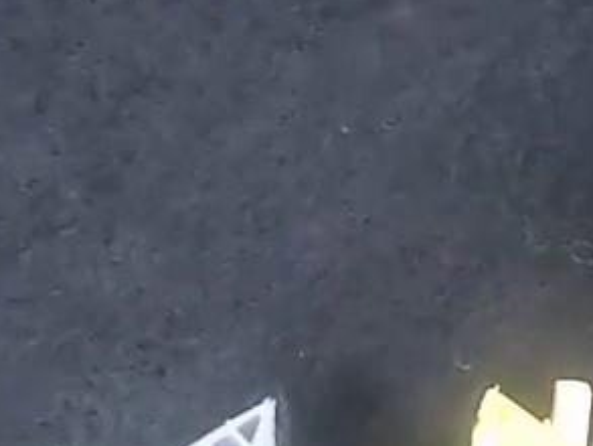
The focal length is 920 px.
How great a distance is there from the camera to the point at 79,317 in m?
0.13

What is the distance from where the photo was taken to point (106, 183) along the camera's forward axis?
0.441 feet

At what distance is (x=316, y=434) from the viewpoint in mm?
136

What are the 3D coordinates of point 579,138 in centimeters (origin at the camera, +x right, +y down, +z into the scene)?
(4.3, -1.3, 13.9)

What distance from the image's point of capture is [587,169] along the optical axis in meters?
0.14

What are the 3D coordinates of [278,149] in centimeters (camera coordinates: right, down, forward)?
(-0.3, -1.1, 13.6)

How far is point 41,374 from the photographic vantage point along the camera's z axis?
0.437ft

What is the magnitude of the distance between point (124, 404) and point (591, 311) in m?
0.07

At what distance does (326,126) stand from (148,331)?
3.9 cm

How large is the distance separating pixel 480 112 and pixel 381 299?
3.2 centimetres

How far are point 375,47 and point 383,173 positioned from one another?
0.02 metres

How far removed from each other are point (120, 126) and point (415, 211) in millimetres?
44

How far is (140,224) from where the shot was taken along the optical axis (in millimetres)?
134

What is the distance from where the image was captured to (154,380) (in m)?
0.13

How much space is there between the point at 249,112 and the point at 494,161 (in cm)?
3.7

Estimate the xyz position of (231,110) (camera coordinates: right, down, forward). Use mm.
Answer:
(-9, -16, 136)

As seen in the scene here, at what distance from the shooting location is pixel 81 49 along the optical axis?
134 millimetres

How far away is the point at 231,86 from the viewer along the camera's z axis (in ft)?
0.45
